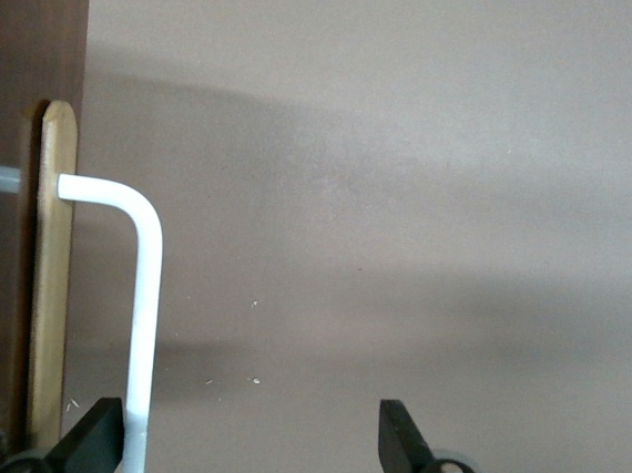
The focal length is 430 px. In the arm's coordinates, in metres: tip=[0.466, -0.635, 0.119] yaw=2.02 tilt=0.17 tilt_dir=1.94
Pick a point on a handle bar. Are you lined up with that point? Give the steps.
Handle bar: at (144, 330)
Spot straight below the gripper: (232, 341)
Error right in the image ≈ -0.035 m
Error up in the image ≈ 0.047 m
Image right, in the arm's axes = (cos(yaw), sin(yaw)) = (cos(2.02), sin(2.02)) = (-0.434, 0.901)
Image up, in the arm's axes = (-sin(yaw), cos(yaw)) = (-0.901, -0.434)
Move = error right · image right + error up · image up = -0.035 · (-0.434, 0.901) + 0.047 · (-0.901, -0.434) = (-0.027, -0.052) m
Target = tip + move = (0.466, -0.635) + (-0.027, -0.052) = (0.439, -0.687) m
Length of the move = √((-0.027)² + (-0.052)²) = 0.059 m
Lined up (within 0.02 m)? 0.059 ≥ 0.02, so no
